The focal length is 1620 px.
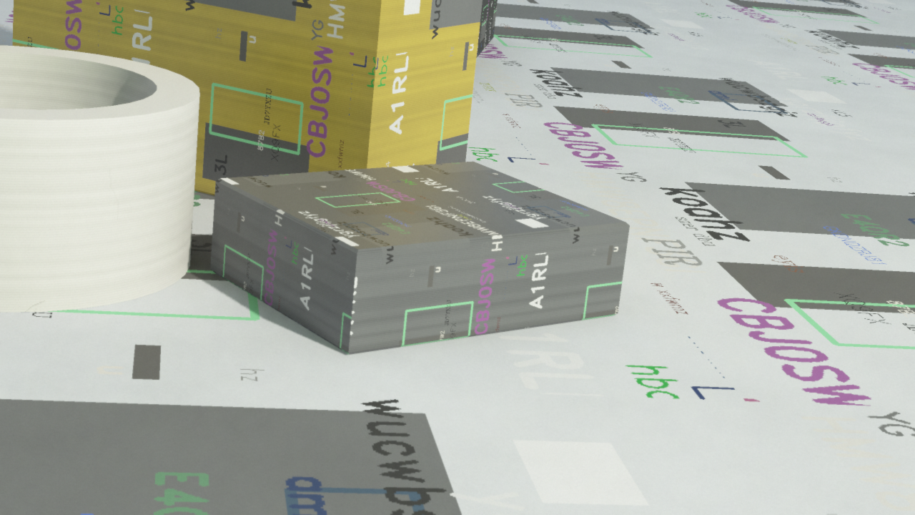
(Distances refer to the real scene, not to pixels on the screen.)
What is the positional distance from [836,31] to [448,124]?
63.7 cm

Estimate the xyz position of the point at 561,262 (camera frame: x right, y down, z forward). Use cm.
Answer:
(2.7, 0.1, 42.1)

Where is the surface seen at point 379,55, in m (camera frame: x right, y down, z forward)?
(-0.023, -0.060, 0.478)

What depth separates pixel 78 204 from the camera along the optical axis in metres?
0.39

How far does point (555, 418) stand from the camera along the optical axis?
36.3 centimetres

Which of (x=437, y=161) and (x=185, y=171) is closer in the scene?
(x=185, y=171)

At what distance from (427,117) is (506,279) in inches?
4.50

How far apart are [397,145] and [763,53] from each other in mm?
510

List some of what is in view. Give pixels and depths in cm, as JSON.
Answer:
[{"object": "box", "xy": [415, 252], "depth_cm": 39.1}]

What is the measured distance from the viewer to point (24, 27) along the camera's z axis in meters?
0.54

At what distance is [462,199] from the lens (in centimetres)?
43.8

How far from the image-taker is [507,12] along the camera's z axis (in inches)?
40.16

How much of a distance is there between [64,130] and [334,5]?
11.9cm

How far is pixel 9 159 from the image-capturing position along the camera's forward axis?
383 millimetres

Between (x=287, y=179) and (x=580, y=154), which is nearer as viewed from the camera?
(x=287, y=179)

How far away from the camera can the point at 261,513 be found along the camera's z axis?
0.30m

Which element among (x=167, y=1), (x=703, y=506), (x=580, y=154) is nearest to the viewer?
(x=703, y=506)

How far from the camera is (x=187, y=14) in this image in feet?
1.67
